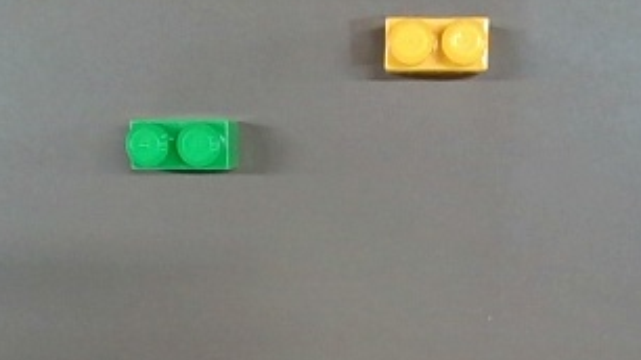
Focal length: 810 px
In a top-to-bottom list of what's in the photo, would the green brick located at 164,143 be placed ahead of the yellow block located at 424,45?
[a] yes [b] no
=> [b] no
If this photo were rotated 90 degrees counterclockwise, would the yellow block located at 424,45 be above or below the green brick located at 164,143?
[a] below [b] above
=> [b] above
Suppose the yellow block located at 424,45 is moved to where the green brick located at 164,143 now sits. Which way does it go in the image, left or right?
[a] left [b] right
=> [a] left
